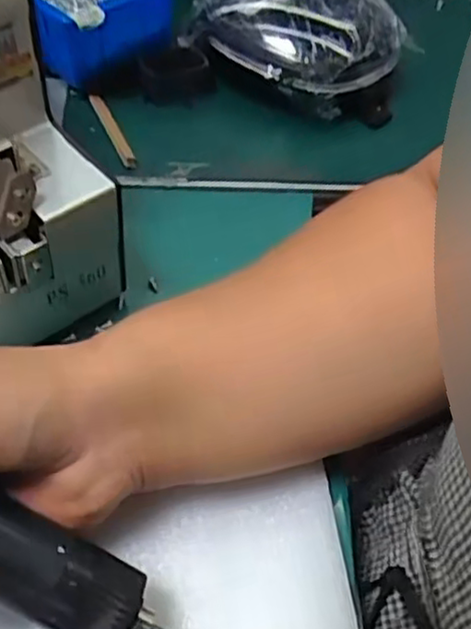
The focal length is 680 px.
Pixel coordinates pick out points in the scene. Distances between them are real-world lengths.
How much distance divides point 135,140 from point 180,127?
0.113 ft

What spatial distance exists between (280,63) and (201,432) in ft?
0.986

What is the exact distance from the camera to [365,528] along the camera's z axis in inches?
14.00

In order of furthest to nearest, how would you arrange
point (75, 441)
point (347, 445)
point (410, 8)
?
point (410, 8) → point (347, 445) → point (75, 441)

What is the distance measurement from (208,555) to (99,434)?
80mm

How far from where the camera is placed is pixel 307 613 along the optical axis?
0.876 feet

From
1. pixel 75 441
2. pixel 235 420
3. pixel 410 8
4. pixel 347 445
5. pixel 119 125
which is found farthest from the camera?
pixel 410 8

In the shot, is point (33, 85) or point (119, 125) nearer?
point (33, 85)

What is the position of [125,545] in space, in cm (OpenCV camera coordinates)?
(-4.6, 9.6, 27.5)

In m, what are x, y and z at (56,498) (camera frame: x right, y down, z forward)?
(-0.066, 0.068, 0.243)

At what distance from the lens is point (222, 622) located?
0.861 feet

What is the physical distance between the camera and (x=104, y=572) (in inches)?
9.18

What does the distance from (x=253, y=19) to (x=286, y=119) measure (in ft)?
0.227

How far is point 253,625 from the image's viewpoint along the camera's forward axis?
262mm

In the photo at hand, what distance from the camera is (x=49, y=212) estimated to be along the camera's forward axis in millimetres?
298

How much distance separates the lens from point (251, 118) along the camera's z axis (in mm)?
477

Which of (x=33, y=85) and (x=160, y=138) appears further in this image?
(x=160, y=138)

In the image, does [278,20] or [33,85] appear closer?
[33,85]

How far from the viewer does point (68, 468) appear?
24.0 cm

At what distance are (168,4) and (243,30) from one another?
5.3cm

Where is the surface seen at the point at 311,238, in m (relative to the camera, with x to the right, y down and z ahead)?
(0.036, -0.036, 0.340)

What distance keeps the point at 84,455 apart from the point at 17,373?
3.7 cm

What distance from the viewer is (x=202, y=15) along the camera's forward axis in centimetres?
49.2
